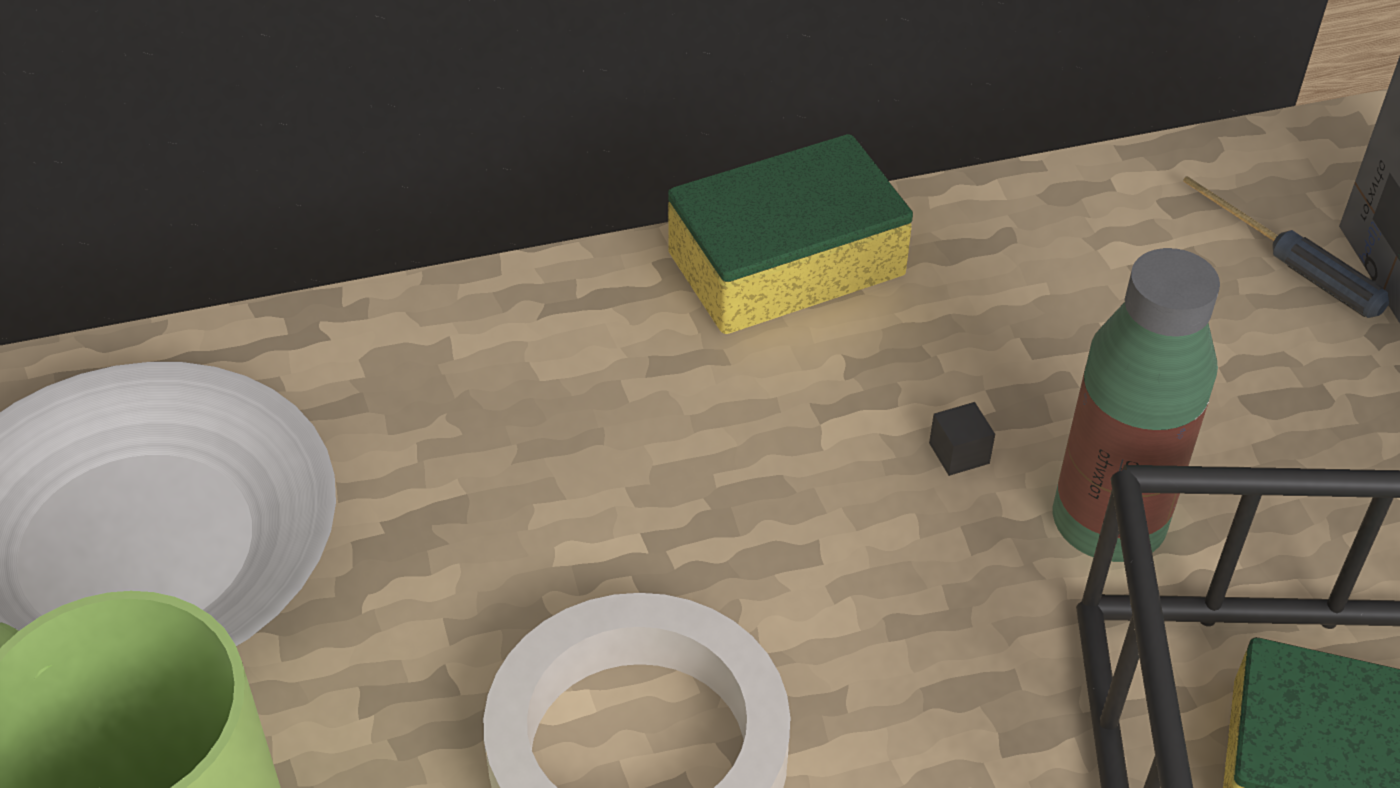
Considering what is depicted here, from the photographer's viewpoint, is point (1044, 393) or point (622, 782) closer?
point (622, 782)

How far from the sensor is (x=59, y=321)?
3.214 ft

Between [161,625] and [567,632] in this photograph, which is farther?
[567,632]

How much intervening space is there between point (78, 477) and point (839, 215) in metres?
0.329

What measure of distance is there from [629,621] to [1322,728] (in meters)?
0.243

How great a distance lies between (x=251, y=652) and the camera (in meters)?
0.697

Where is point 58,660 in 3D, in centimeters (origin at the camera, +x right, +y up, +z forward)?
(-19.8, -8.2, 58.1)

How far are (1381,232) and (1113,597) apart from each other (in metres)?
0.233

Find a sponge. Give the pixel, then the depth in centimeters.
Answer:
[788,232], 79.5 centimeters

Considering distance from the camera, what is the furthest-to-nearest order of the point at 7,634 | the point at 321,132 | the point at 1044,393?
the point at 321,132, the point at 1044,393, the point at 7,634

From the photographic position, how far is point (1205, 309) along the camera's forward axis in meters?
0.640

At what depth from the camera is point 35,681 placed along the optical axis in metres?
0.578

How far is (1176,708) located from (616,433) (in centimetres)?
27.2

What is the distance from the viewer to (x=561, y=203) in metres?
1.015

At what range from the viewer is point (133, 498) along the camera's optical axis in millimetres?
740

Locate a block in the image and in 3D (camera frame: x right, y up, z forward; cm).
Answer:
(961, 438), at (10.3, -1.8, 74.5)

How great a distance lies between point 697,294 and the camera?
0.819 meters

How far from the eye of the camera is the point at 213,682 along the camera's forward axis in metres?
0.598

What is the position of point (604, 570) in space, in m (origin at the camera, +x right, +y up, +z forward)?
(-0.037, -0.068, 0.724)
